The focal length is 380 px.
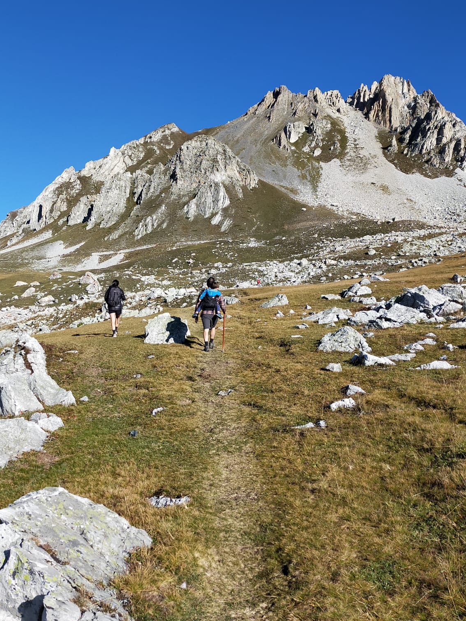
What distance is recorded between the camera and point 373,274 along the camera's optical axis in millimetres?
62512

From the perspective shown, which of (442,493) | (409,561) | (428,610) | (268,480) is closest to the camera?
(428,610)

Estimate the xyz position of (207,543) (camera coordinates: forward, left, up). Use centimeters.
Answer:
(879, 62, -553)

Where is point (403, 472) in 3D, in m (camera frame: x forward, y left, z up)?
(10.47, -4.67, -4.50)

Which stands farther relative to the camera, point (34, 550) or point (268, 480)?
point (268, 480)

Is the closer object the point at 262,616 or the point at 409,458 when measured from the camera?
the point at 262,616

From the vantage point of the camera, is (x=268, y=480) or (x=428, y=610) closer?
(x=428, y=610)

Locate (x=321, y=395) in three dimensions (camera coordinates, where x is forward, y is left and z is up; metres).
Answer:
(16.66, -3.87, -3.78)

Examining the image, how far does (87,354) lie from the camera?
25.0 m

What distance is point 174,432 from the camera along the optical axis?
14.5 m

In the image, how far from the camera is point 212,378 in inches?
812

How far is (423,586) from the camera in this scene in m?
7.00

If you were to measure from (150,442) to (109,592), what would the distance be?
667 cm

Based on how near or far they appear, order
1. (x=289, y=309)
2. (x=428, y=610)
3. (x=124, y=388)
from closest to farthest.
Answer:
1. (x=428, y=610)
2. (x=124, y=388)
3. (x=289, y=309)

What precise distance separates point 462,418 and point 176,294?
48.8m

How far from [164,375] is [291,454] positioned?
10.3 m

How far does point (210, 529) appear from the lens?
9287 mm

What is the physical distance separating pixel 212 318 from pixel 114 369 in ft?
23.1

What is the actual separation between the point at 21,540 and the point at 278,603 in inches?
203

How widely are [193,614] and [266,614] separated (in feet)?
4.53

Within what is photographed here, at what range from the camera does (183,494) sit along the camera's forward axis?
10.8 metres

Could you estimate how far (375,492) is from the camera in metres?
9.86

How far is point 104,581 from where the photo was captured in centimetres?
749
